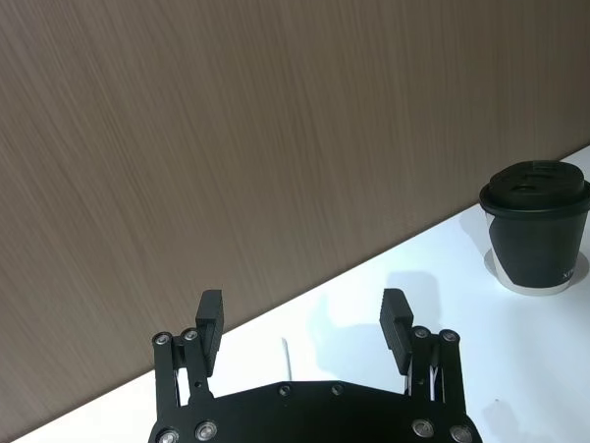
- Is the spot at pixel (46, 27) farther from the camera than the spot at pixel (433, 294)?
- no
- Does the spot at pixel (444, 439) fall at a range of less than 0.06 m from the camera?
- no
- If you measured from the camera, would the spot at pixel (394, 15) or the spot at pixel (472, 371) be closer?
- the spot at pixel (472, 371)
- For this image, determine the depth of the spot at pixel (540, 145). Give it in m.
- around 0.589 m
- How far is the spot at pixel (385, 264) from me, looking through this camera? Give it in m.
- around 0.475 m
